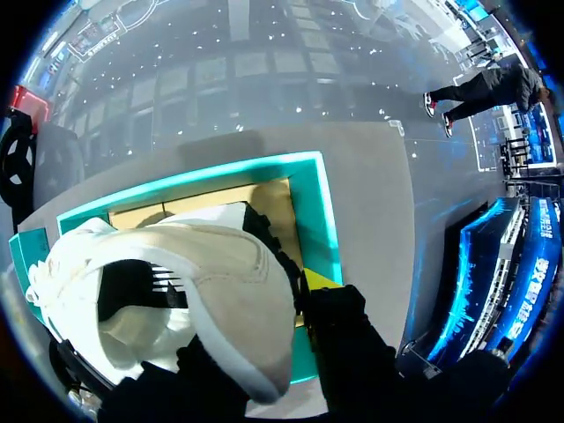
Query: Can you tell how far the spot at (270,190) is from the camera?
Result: 29.1 centimeters.
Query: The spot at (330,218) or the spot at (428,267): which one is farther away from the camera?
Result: The spot at (428,267).
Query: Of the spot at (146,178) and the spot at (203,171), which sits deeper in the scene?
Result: The spot at (146,178).
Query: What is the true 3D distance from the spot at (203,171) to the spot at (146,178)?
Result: 20.7 centimeters.
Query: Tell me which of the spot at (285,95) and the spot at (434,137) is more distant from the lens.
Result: The spot at (434,137).
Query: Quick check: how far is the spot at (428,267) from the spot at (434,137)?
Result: 103.4 centimeters.
